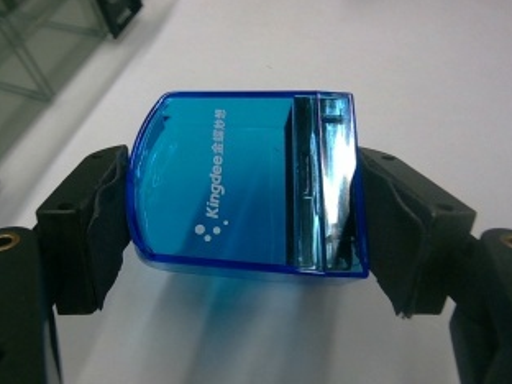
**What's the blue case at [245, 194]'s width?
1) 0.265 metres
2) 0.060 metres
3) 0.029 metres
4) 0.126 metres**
2) 0.060 metres

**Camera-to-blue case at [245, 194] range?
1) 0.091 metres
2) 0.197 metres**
1) 0.091 metres

